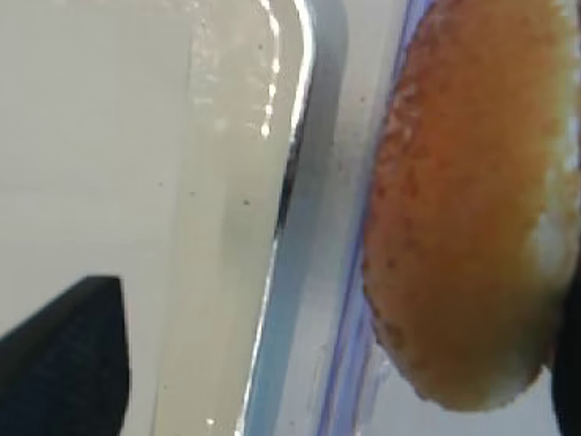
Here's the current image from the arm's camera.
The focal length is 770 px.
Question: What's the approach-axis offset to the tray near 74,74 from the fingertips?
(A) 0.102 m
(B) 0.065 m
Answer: A

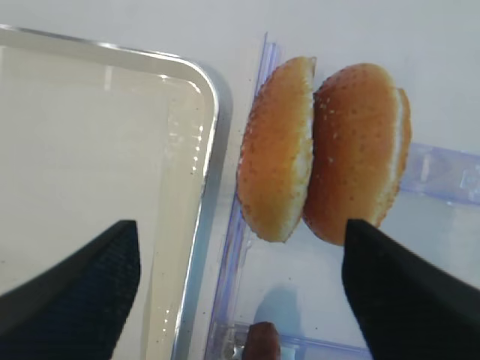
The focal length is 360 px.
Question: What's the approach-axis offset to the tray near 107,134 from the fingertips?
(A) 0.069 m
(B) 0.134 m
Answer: B

